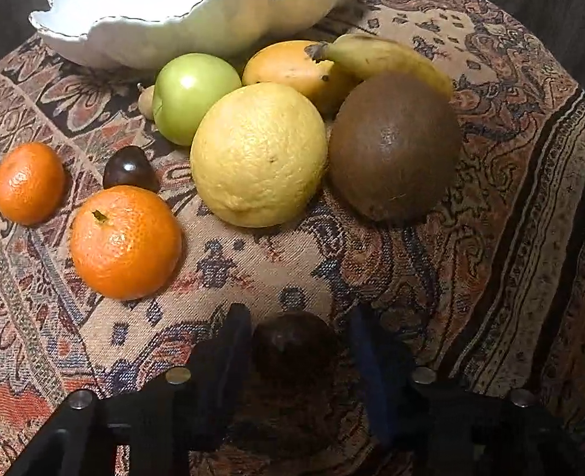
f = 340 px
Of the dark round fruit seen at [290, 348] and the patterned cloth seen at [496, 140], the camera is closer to the dark round fruit.
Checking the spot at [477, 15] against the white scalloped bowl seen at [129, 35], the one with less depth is the white scalloped bowl seen at [129, 35].
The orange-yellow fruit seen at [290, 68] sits 150 mm from the camera.
